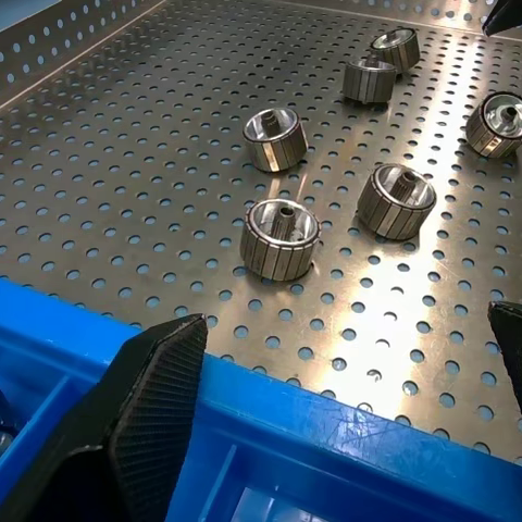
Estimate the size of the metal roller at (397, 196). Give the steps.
True span ≈ 4.1 cm
Edge pixels: (379, 234), (411, 170)
Apparent span = sqrt((411 - 379)^2 + (234 - 170)^2) = 72 px
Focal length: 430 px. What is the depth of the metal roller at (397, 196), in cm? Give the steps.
Depth = focal length * true span / apparent span = 430 * 4.1 / 72 = 24.5 cm
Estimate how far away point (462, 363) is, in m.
0.19
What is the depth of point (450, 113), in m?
0.33
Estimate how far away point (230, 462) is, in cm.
11.4
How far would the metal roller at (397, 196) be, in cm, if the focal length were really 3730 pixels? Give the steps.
Depth = focal length * true span / apparent span = 3730 * 4.1 / 72 = 212.4 cm
